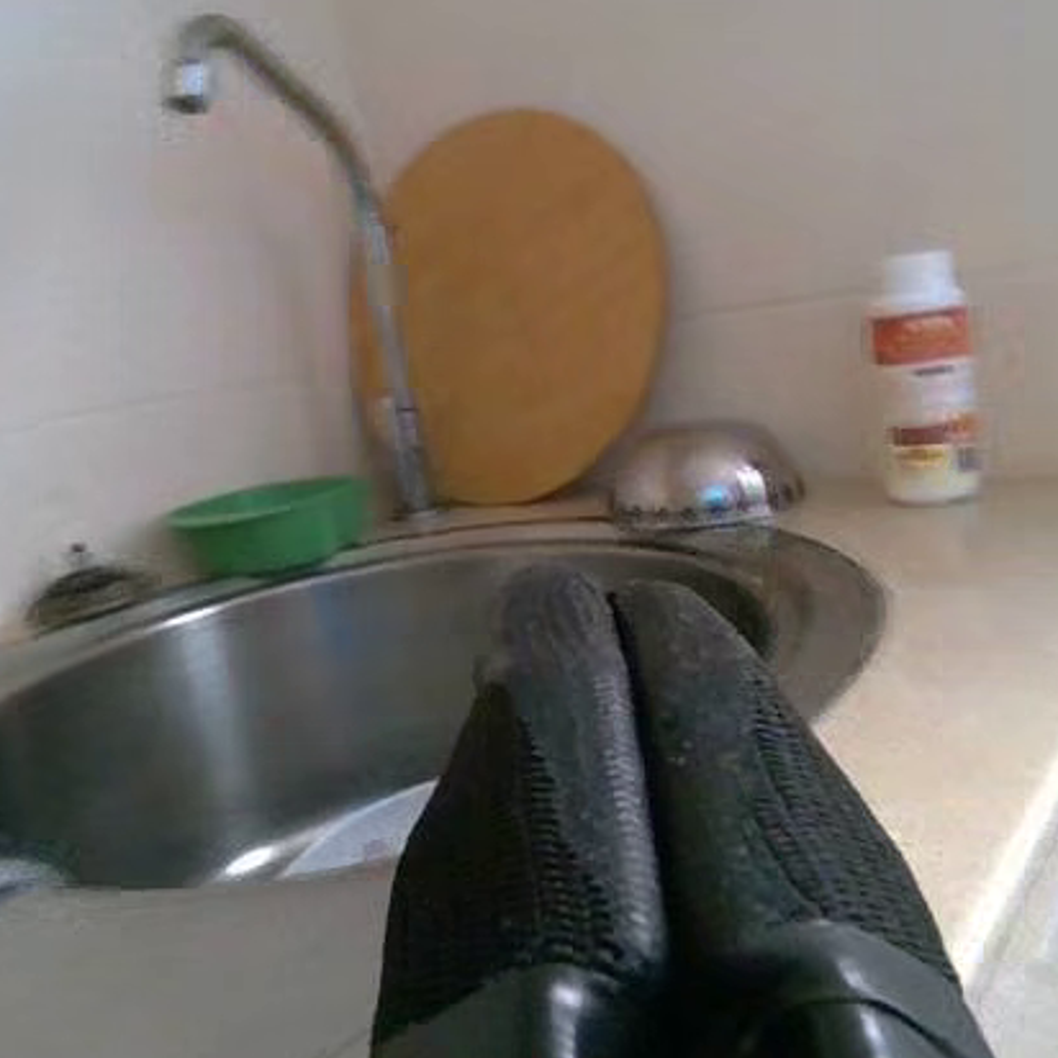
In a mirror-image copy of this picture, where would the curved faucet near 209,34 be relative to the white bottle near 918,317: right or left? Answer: Right
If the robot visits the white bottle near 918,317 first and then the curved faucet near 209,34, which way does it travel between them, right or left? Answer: Left
